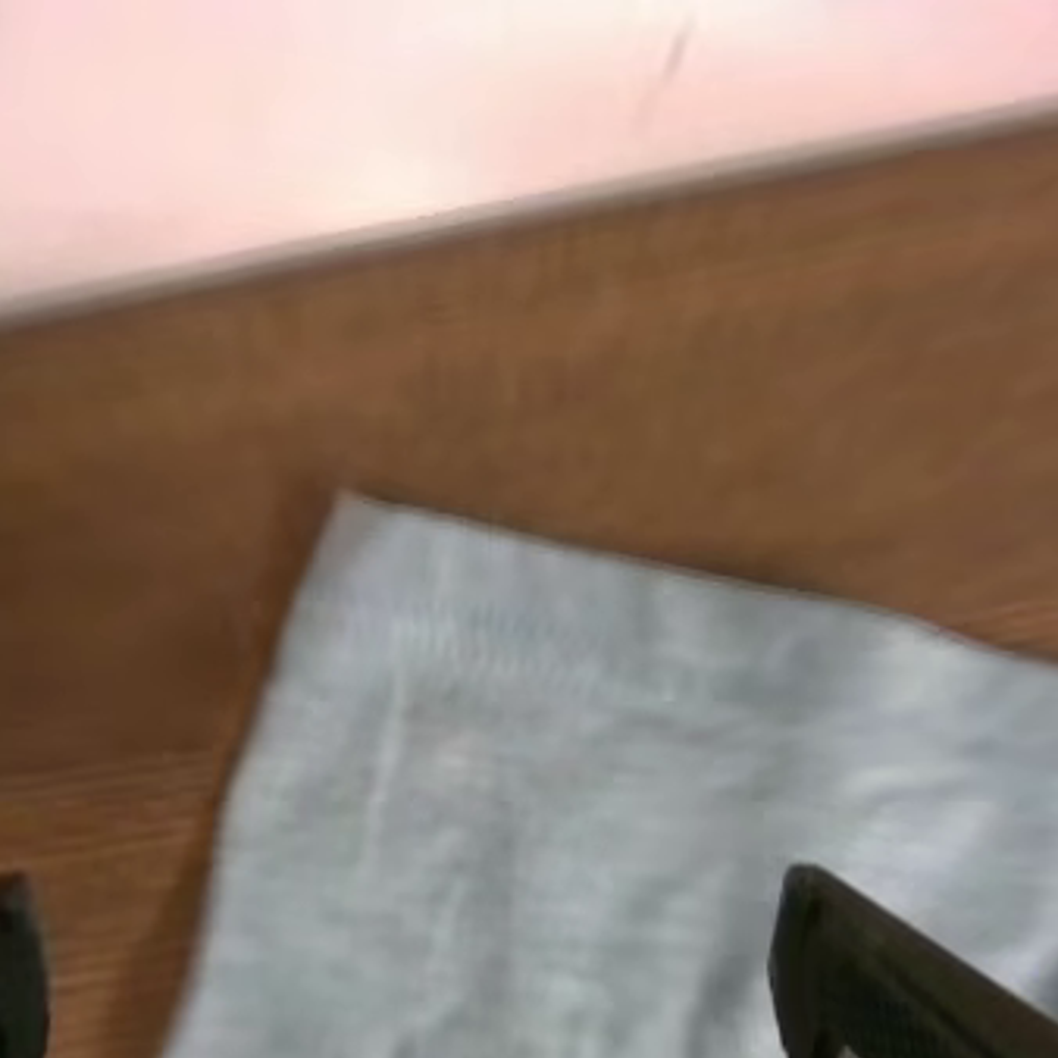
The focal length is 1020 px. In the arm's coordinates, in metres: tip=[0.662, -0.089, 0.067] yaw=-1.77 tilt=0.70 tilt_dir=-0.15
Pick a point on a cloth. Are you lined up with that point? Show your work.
Cloth: at (577, 734)
Going straight down, the gripper lands at: (427, 882)
Offset right in the picture ≈ 0.025 m
Offset up in the picture ≈ 0.024 m
Picture right, in the arm's axes = (cos(yaw), sin(yaw)) = (cos(-1.77), sin(-1.77)) = (-0.198, -0.980)
Picture up, in the arm's axes = (-sin(yaw), cos(yaw)) = (0.980, -0.198)
Move = offset right × picture right + offset up × picture up = 0.025 × (-0.198, -0.980) + 0.024 × (0.980, -0.198) = (0.019, -0.029) m
Goal = tip + move = (0.662, -0.089) + (0.019, -0.029) = (0.681, -0.118) m
Length of the move = √(0.019² + (-0.029)²) = 0.035 m
Lined up (within 0.02 m)? 0.035 ≥ 0.02, so no
